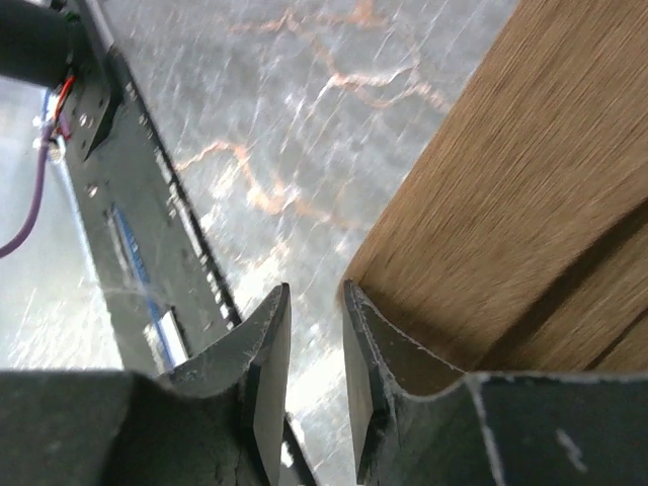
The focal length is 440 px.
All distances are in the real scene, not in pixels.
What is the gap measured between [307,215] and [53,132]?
34.1 cm

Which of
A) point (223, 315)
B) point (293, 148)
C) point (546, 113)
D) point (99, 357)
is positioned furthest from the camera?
point (99, 357)

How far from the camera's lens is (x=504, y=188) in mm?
116

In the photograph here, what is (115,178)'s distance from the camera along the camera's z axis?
31.0cm

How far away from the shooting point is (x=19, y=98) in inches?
19.68

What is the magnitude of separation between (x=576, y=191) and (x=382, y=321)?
5.7 cm

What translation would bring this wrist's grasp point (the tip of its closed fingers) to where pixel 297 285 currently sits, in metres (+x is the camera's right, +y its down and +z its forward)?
(-0.009, 0.001, 0.039)

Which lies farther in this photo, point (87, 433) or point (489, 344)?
point (489, 344)

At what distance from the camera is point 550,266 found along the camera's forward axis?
11.1cm

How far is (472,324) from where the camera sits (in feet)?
0.413

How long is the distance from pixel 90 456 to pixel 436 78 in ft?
0.481

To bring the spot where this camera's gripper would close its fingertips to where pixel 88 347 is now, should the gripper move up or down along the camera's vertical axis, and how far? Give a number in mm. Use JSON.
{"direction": "down", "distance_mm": 63}

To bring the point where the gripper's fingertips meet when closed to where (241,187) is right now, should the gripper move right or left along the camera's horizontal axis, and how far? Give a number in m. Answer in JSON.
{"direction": "left", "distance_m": 0.038}

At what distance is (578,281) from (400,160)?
7.1 cm

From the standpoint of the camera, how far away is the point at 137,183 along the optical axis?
0.290m

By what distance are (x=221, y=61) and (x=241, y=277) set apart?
0.117 meters

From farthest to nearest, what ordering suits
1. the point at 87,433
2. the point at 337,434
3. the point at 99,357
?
the point at 99,357
the point at 337,434
the point at 87,433

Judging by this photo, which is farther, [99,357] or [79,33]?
[79,33]

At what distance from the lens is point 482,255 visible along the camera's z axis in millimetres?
122

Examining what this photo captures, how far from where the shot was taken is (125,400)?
0.033 m

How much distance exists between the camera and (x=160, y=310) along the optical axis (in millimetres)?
264

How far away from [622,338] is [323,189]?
11.4cm

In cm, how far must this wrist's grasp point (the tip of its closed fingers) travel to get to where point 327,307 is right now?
2.8

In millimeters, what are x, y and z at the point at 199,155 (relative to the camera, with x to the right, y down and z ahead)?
(-69, -49, 244)

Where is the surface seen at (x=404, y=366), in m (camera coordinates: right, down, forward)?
(0.015, 0.023, 0.080)

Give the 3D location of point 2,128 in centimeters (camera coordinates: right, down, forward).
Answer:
(-40.8, -14.6, 54.8)
